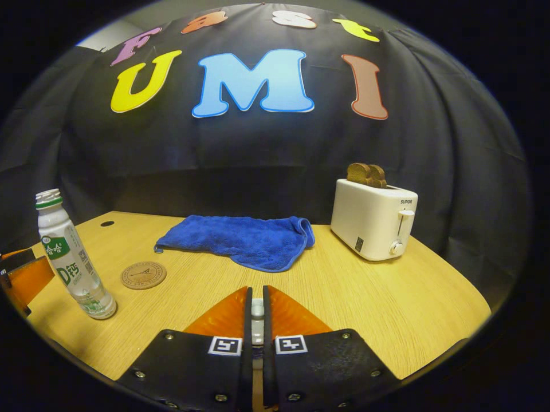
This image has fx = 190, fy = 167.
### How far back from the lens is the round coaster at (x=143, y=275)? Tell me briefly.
About 232 millimetres.

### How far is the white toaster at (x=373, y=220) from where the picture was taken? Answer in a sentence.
It's 318 millimetres away.

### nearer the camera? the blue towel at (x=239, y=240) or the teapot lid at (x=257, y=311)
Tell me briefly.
the teapot lid

